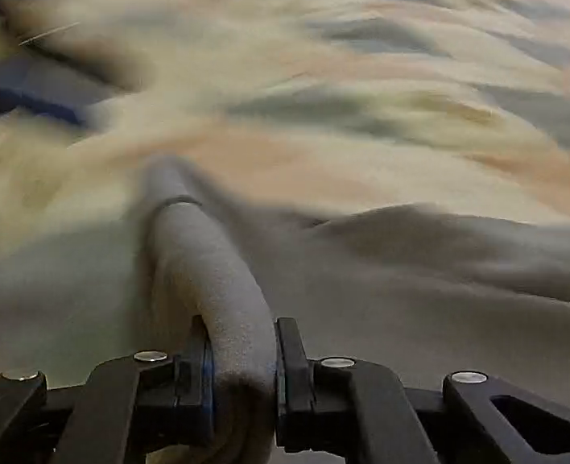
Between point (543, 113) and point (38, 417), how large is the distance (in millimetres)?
524

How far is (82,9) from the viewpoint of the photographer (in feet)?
2.036

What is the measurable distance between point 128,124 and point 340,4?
18.45 inches

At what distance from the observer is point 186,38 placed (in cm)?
58.3

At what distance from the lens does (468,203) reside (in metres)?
0.341

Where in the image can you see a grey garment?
(495, 297)

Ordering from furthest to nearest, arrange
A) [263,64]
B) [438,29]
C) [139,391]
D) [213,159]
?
[438,29]
[263,64]
[213,159]
[139,391]

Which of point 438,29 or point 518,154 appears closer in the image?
point 518,154

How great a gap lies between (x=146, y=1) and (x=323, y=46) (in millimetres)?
226

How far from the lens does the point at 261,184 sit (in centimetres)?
33.2

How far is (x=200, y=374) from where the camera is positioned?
9.9 centimetres

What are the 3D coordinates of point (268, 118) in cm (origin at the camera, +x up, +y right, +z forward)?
(8.2, -1.2, 43.0)

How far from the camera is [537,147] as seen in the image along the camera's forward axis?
17.91 inches

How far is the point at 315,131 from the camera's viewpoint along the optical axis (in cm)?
41.4

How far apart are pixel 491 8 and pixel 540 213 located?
0.650m

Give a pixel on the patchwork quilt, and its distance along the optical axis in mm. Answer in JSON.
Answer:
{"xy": [415, 55], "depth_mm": 601}

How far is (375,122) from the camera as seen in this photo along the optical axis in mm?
455

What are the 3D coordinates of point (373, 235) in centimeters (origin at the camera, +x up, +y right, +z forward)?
(-0.2, 3.8, 25.5)

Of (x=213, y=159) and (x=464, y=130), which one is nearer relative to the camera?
(x=213, y=159)
